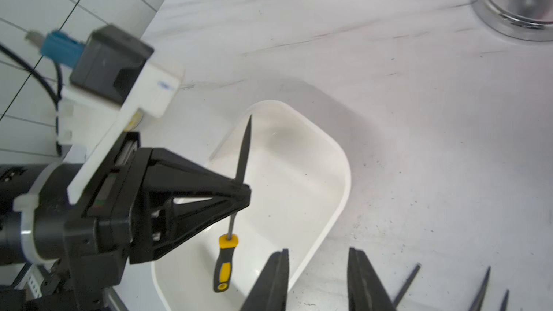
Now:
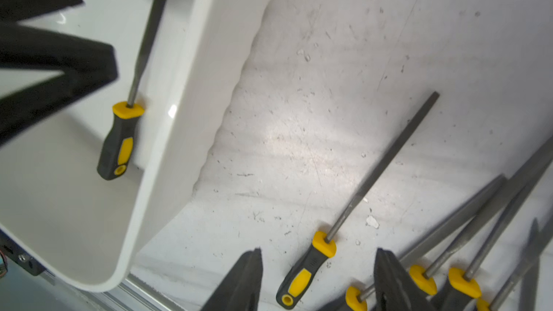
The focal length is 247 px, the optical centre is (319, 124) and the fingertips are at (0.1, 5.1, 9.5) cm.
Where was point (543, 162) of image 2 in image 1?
out of view
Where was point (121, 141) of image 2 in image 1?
[221, 264]
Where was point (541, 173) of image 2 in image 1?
out of view
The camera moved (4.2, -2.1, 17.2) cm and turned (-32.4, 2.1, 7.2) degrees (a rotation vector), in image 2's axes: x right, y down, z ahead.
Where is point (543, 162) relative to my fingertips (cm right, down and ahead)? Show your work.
In image 1: out of view, so can't triangulate
Depth ≈ 12.2 cm
Right of the camera ≈ 11.1 cm
Down from the camera ≈ 1.7 cm
From the fingertips = (right, down, depth) - fingertips = (11.1, 1.7, 12.2) - (0.1, 5.1, 9.5) = (11.0, -3.4, 2.7) cm
Between the fingers? no
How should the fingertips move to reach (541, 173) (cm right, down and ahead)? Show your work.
In image 1: out of view, so can't triangulate
Depth ≈ 12.4 cm
Right of the camera ≈ 11.2 cm
Down from the camera ≈ 2.3 cm
From the fingertips = (right, down, depth) - fingertips = (11.2, 2.3, 12.4) - (0.1, 5.1, 9.5) = (11.1, -2.8, 2.9) cm
Between the fingers? no
